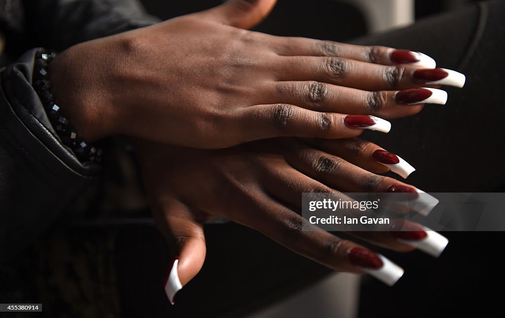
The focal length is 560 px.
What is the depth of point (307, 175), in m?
0.322
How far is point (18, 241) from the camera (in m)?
0.349
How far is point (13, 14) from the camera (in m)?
0.427
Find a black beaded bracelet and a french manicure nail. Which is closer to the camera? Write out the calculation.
Black beaded bracelet: pixel (55, 113), depth ≈ 32.6 cm
French manicure nail: pixel (421, 238), depth ≈ 27.8 cm
Compare the depths: 27.8 < 32.6
Closer to the camera: french manicure nail
